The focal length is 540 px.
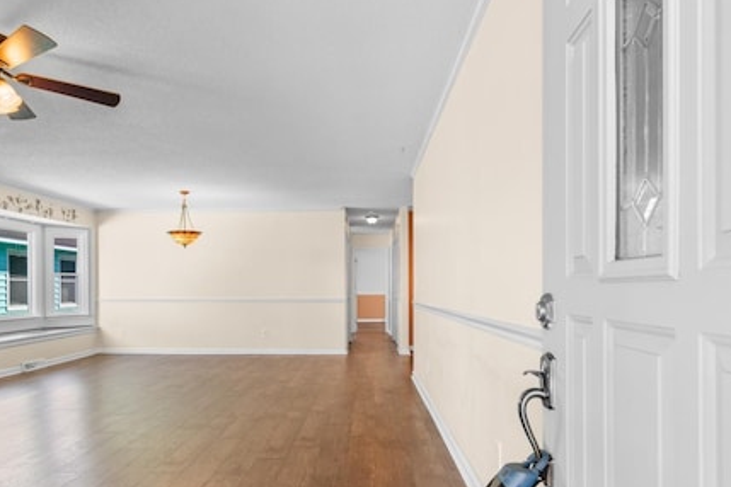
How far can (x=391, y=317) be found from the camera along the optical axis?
35.1 ft

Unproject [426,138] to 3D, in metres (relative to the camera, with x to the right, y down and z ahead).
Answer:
(0.48, -0.84, 4.48)

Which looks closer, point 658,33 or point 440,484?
point 658,33

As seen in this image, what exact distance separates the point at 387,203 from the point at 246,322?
287cm

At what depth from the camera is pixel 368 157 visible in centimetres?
520

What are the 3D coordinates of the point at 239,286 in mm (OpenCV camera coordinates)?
(-2001, 693, 8366)

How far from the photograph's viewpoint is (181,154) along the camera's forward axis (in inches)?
196

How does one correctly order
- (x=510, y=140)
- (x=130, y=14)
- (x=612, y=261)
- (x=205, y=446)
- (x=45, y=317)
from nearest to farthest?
(x=612, y=261) → (x=510, y=140) → (x=130, y=14) → (x=205, y=446) → (x=45, y=317)

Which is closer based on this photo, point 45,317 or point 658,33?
point 658,33

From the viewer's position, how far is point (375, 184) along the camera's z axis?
6574 mm

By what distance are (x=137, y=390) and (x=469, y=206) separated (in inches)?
160

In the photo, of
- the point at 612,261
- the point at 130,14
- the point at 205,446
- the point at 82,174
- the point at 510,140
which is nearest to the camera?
the point at 612,261

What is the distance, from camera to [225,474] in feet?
9.27

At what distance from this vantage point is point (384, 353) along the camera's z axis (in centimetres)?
818

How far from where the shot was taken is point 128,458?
10.0 feet

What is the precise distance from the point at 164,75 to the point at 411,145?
226 centimetres

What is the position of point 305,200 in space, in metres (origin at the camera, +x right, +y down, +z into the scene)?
(-0.86, -0.60, 7.64)

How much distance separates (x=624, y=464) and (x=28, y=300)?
26.7 ft

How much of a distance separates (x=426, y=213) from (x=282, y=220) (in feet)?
13.5

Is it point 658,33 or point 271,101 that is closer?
point 658,33

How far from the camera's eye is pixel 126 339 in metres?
8.27

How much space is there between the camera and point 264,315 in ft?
27.4

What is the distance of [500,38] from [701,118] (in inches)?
65.5
